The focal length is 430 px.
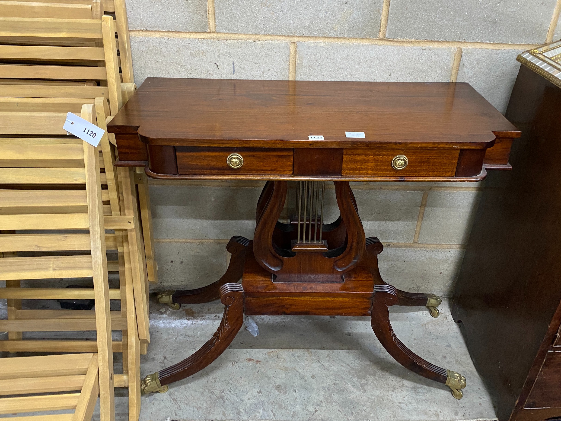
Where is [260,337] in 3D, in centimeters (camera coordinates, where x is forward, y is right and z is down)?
(182, -8, 53)

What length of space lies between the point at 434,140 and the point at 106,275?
929 millimetres

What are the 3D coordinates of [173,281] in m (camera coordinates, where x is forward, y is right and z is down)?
(1.98, -0.48, 0.32)

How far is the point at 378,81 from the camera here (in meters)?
1.53

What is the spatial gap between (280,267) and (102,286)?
575 millimetres

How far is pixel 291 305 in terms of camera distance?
1480 mm

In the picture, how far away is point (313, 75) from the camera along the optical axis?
1.53m

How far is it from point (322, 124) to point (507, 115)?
2.71 ft

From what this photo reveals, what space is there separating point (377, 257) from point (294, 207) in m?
0.44

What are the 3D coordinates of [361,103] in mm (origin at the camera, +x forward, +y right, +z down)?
(1310, 248, -326)

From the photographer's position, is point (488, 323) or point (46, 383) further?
point (488, 323)

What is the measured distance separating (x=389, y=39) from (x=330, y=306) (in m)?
0.94

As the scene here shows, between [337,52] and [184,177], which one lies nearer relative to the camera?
[184,177]

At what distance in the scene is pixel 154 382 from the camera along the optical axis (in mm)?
1543

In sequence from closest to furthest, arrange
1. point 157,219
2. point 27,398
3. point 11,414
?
point 27,398, point 11,414, point 157,219

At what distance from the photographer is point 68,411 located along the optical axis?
1.13 metres

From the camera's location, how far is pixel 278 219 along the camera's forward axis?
1725mm

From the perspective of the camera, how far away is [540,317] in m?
1.27

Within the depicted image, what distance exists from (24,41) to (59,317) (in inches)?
37.5

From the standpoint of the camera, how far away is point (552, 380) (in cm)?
134

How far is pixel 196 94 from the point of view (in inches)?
53.4

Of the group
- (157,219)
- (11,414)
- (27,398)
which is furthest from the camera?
(157,219)

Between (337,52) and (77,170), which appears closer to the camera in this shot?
(77,170)
